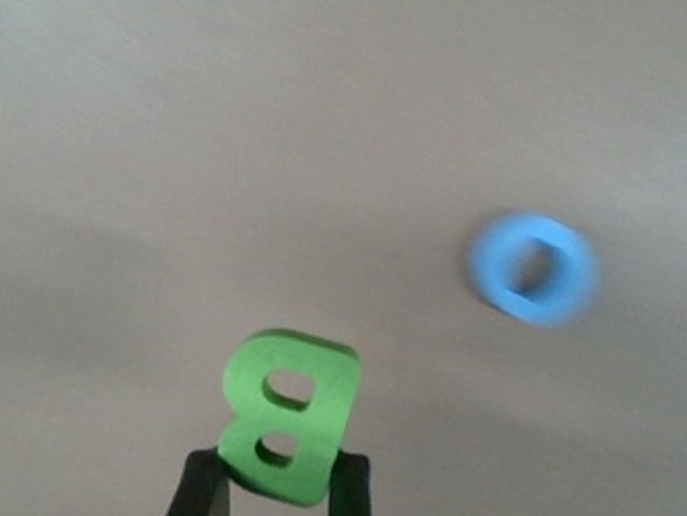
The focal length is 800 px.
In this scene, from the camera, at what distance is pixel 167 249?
24.2cm

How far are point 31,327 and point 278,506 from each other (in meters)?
0.095

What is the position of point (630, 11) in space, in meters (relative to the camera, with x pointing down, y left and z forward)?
(-0.075, -0.086, 0.238)

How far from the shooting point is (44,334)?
243 mm

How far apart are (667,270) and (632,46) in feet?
0.230

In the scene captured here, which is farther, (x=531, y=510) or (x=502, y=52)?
(x=531, y=510)

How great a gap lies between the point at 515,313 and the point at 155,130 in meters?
0.122

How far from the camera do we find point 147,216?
0.240 m

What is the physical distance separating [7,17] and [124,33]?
0.114ft

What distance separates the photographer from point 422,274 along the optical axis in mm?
247

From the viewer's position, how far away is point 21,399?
246 mm

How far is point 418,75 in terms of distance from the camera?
23.8 cm

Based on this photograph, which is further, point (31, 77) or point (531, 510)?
point (531, 510)

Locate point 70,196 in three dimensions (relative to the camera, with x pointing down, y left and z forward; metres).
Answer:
(-0.019, 0.082, 0.238)

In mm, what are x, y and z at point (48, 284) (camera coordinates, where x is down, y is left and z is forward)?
(8, 90, 241)

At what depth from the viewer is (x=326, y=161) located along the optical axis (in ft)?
0.788

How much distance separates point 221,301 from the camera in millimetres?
245

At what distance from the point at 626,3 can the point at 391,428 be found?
0.488ft

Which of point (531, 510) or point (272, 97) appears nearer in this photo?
point (272, 97)

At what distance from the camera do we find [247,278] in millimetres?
244

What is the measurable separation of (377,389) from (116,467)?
85mm
